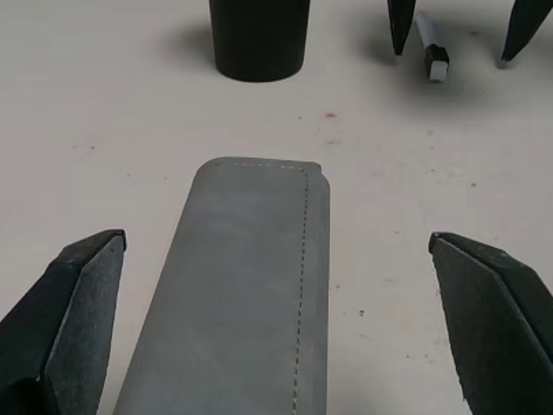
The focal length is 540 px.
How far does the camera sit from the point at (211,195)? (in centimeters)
Looks like 21.0 cm.
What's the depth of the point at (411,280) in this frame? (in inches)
Looks like 8.4 in.
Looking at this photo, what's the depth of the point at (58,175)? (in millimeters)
I'd say 263 mm.
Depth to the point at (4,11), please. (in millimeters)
The point at (4,11) sits about 453 mm away.
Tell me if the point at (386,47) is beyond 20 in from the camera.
No.
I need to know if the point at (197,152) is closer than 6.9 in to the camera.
No.
